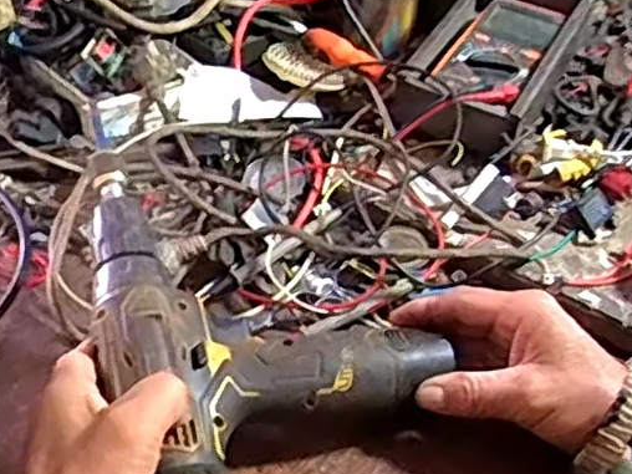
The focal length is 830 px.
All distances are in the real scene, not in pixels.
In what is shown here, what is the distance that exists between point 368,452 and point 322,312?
103mm

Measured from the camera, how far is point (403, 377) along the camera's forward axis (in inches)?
18.56

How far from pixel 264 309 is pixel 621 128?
37.5 centimetres

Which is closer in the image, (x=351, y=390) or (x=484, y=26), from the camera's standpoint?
(x=351, y=390)

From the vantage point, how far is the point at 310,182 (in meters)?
0.668

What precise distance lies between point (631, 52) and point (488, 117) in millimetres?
363

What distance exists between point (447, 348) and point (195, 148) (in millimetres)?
311

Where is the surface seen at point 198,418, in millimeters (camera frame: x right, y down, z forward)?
(-60, 94, 433)

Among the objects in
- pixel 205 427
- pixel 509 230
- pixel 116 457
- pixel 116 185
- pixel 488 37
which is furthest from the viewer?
pixel 488 37

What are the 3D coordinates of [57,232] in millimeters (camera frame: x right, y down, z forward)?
(-184, -4, 602)

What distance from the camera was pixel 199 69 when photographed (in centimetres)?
74.3

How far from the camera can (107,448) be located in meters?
0.360

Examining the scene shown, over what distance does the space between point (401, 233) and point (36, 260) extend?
0.869ft

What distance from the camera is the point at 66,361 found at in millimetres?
441

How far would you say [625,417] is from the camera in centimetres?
43.9

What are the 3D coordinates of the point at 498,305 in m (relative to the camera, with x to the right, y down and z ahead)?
(0.106, 0.040, 0.482)

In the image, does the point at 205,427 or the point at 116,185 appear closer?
the point at 205,427

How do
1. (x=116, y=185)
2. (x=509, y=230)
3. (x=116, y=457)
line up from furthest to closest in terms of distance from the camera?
(x=509, y=230)
(x=116, y=185)
(x=116, y=457)

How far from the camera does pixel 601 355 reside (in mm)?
462

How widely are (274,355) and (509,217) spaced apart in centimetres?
24.9

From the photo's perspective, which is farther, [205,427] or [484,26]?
[484,26]

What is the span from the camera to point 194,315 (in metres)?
0.475

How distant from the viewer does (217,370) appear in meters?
0.455
